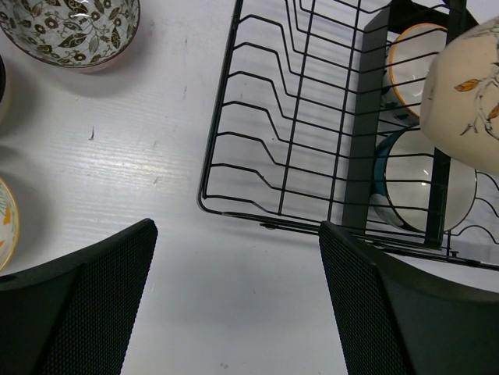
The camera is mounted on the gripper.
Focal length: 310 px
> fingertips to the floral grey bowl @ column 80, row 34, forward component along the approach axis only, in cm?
23.6 cm
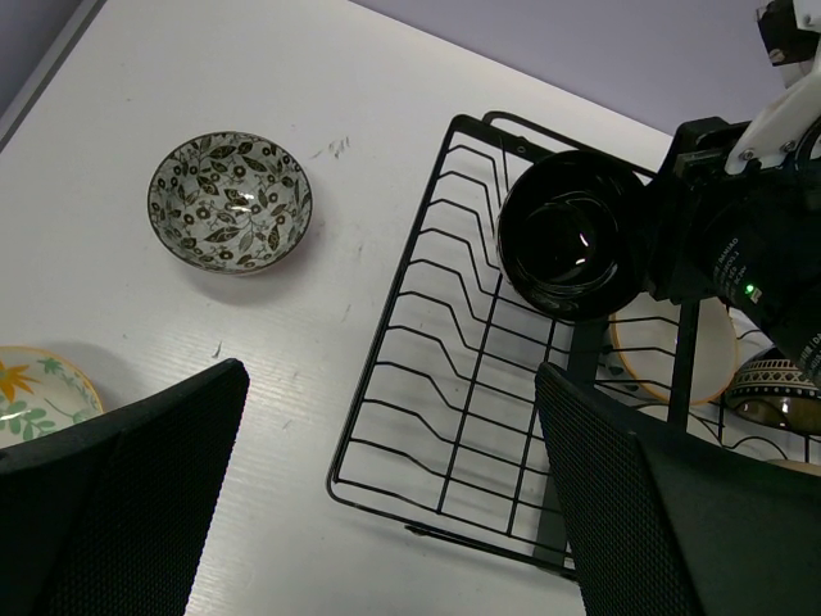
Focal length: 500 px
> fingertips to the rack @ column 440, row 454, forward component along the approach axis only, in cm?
8.9 cm
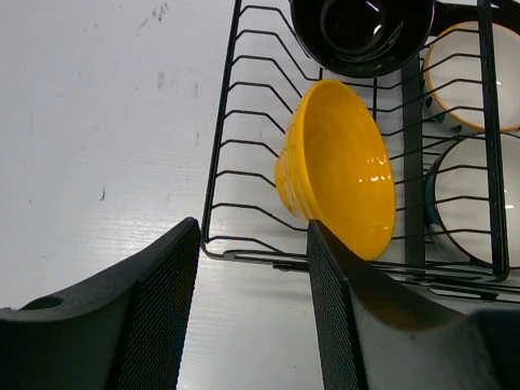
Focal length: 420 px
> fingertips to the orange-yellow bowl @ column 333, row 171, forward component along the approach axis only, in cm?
11.9 cm
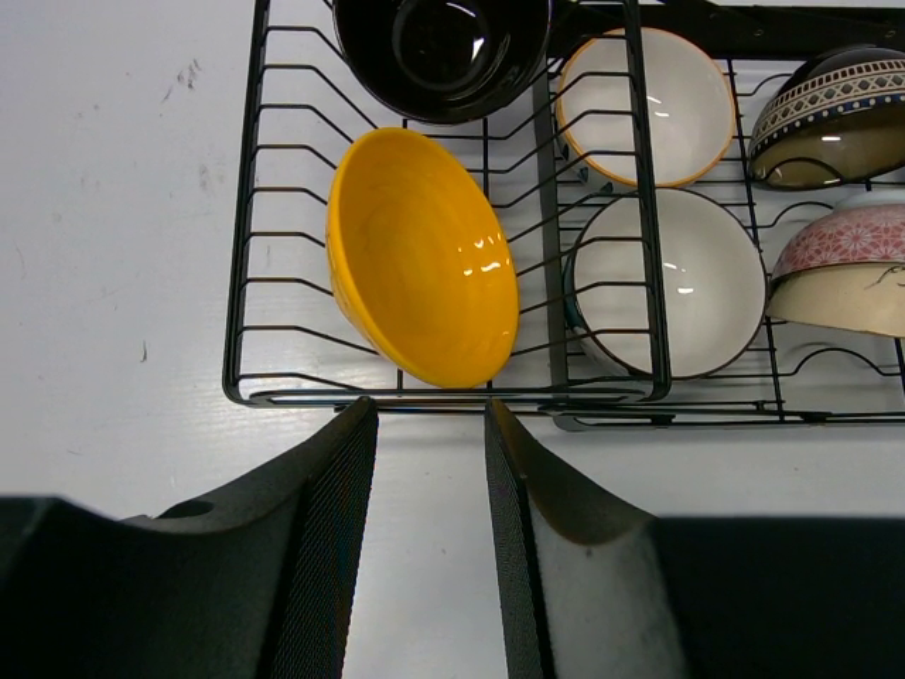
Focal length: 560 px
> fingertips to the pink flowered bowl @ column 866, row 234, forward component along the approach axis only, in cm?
16.1 cm
